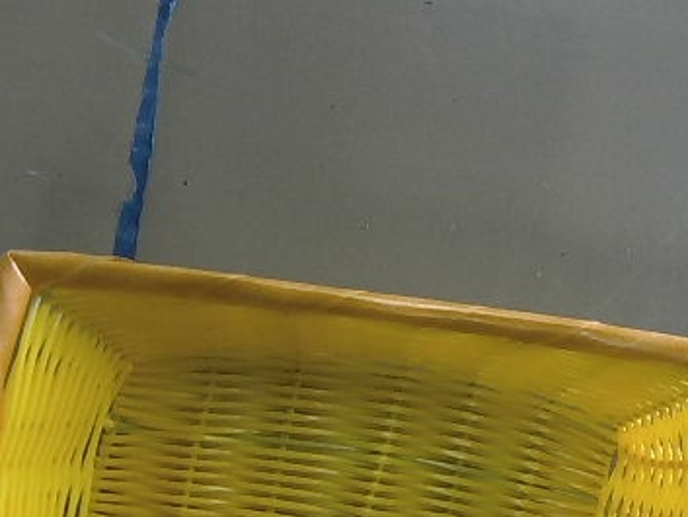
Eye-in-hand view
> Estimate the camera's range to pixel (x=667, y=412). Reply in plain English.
0.357 m, roughly.
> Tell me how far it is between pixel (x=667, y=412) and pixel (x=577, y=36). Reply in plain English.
Roughly 0.172 m.
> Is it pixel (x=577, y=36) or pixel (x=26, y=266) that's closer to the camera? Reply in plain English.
Pixel (x=26, y=266) is closer to the camera.
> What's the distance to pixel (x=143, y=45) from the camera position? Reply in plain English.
Roughly 0.411 m.
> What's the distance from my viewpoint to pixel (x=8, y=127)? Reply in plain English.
Approximately 0.412 m.
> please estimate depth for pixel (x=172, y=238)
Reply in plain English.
Estimated at 0.405 m.
